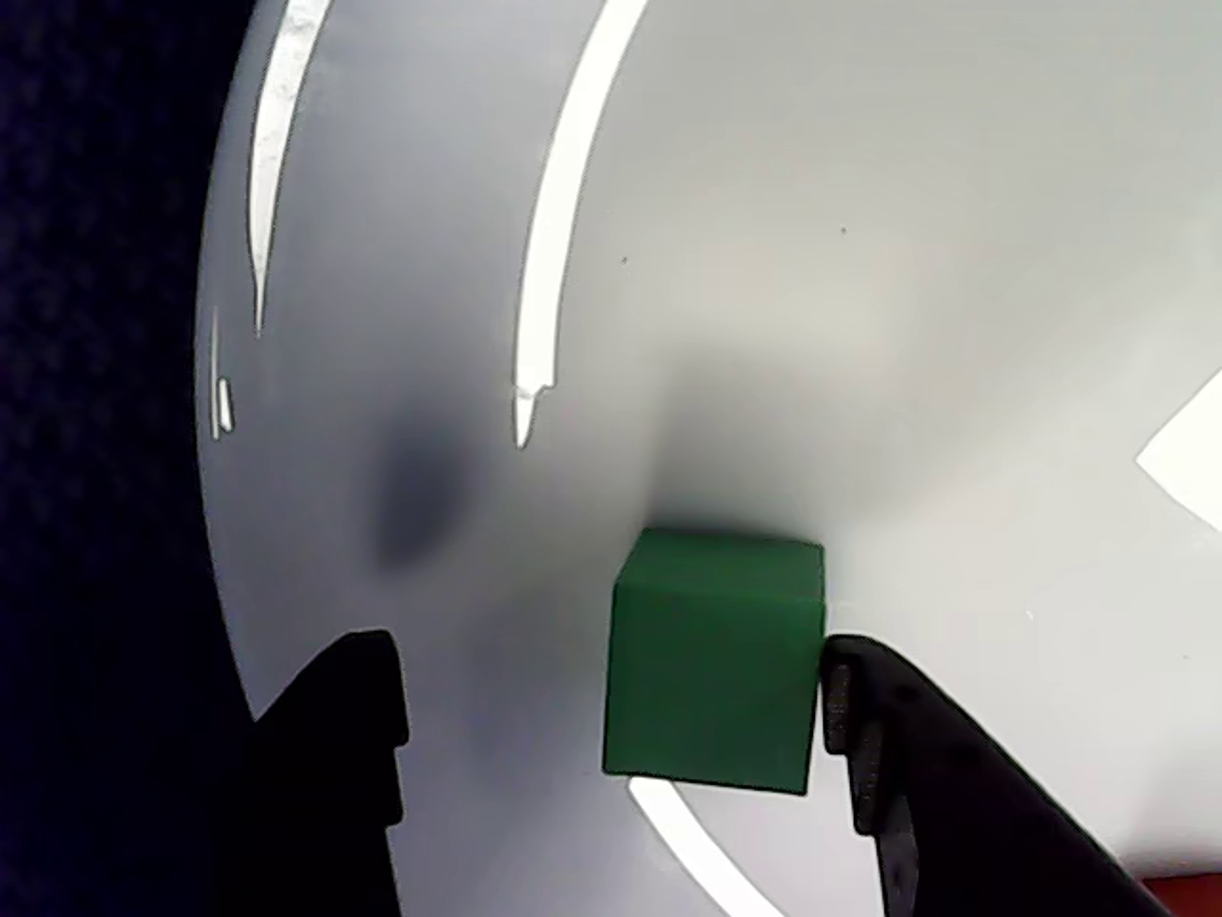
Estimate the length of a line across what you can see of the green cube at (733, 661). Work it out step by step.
Real span ≈ 1.9 cm
Edges: (610, 648), (815, 670)
Span in pixels = √((815 - 610)² + (670 - 648)²) = 206 px
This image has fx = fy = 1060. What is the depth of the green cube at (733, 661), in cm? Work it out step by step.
Depth = focal length × real span / span in pixels = 1060 × 1.9 / 206 = 9.8 cm
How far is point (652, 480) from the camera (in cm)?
11.2
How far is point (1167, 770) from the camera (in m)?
0.117
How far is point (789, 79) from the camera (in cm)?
10.4
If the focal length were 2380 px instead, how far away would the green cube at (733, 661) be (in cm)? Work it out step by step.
Depth = focal length × real span / span in pixels = 2380 × 1.9 / 206 = 22.0 cm
